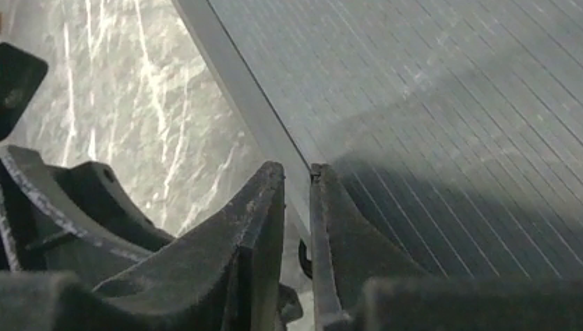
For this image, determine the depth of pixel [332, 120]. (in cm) around 15.6 cm
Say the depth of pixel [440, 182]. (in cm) around 13.4 cm
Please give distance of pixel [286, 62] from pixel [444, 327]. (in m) around 0.142 m
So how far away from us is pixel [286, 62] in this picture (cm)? around 16.9 cm
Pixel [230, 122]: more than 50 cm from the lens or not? no
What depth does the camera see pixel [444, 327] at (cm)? around 3.3 cm
